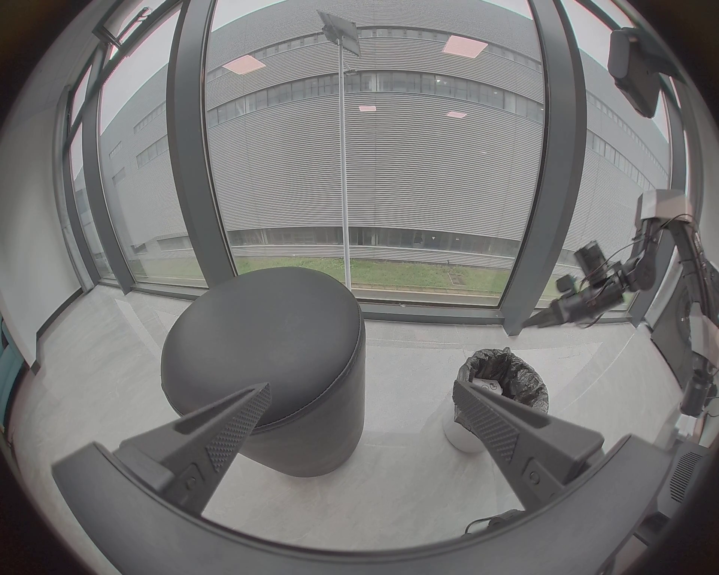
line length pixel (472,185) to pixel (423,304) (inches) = 22.2
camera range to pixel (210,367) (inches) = 6.8
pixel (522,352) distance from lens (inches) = 26.9
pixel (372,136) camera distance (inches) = 22.5
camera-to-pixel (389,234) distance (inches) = 30.1
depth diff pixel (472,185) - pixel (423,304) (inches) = -11.7
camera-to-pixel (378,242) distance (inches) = 31.1
